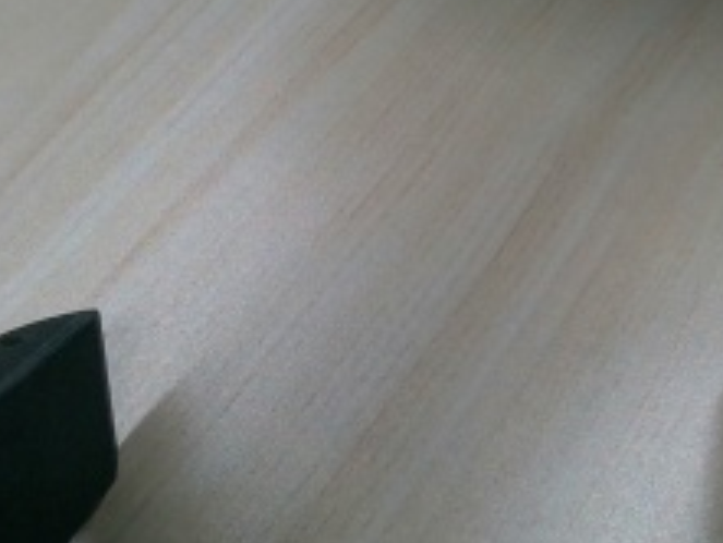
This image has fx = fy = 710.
* **the spot at pixel <714, 538> depth (from camera):** 9.1 cm.
* **distance from camera to the spot at pixel <125, 292>:** 11.1 cm.
* **the spot at pixel <191, 407> distance from the spot at pixel <714, 538>:** 7.4 cm.
* **the spot at pixel <89, 250> to the spot at pixel <125, 292> straight line:** 1.0 cm.
